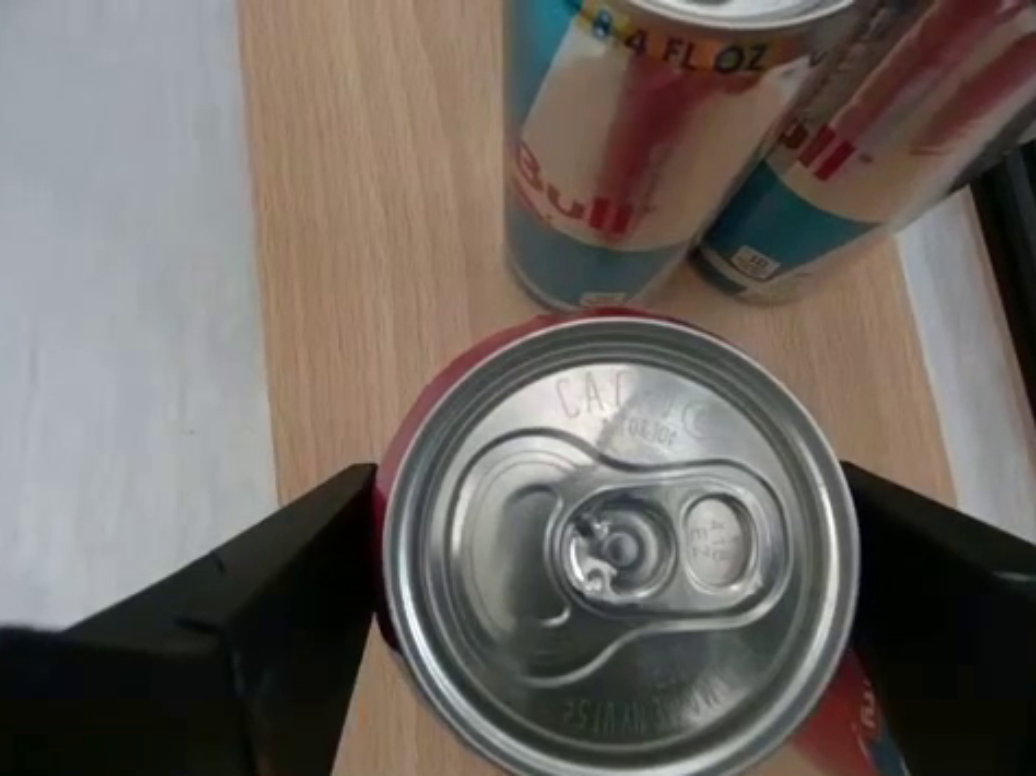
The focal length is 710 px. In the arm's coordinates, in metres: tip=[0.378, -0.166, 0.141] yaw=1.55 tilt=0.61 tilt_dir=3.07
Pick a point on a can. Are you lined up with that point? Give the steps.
Can: pixel (617, 536)
Going straight down, the gripper lands at: (603, 514)
Offset right in the image ≈ -0.001 m
Offset up in the image ≈ -0.004 m
Image right, in the arm's axes = (cos(yaw), sin(yaw)) = (cos(1.55), sin(1.55)) = (0.021, 1.000)
Image up, in the arm's axes = (-sin(yaw), cos(yaw)) = (-1.000, 0.021)
Move = offset right × image right + offset up × image up = -0.001 × (0.021, 1.000) + (-0.004) × (-1.000, 0.021) = (0.004, -0.001) m
Goal = tip + move = (0.378, -0.166) + (0.004, -0.001) = (0.382, -0.167) m
Length of the move = √(0.004² + (-0.001)²) = 0.004 m
Lined up (within 0.02 m)? 0.004 < 0.02, so yes
